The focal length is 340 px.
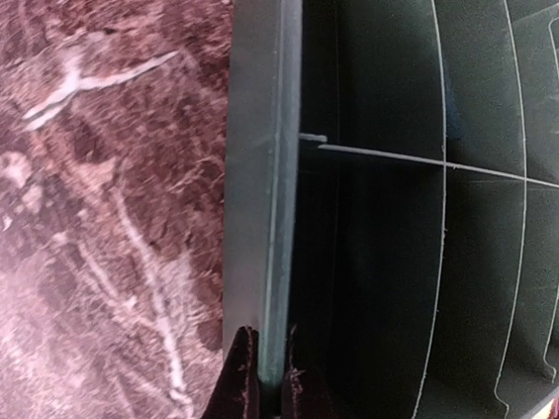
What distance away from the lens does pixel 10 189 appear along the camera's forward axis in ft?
0.350

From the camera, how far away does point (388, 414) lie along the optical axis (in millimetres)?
110

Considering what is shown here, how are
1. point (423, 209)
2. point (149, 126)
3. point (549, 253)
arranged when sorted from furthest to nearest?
point (549, 253)
point (149, 126)
point (423, 209)

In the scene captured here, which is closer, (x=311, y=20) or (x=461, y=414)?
(x=461, y=414)

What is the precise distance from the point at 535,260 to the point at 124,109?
8.89 inches

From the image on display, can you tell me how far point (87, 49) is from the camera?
0.116 meters

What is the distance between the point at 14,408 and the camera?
0.342 feet

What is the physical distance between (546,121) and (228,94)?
17.5 cm

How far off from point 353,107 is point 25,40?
0.480 ft

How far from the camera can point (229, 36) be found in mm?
141

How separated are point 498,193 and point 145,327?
0.552ft

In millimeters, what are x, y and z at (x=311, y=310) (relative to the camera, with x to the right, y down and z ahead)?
(14, 44, 145)

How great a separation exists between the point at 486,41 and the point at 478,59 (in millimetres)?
11

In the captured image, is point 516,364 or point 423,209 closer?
point 423,209

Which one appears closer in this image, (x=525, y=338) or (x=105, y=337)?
(x=105, y=337)

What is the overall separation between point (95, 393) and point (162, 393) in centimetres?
3.2

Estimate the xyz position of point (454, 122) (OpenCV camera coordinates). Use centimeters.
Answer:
(9.0, -4.5, 15.4)

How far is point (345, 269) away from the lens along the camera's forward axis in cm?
14.1

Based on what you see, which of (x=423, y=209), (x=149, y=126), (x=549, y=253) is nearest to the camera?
(x=423, y=209)

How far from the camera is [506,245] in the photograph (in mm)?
130

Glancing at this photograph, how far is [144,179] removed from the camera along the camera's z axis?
130 millimetres

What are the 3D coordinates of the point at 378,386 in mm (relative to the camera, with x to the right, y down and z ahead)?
(40, 70, 118)

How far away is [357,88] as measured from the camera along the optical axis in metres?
0.135
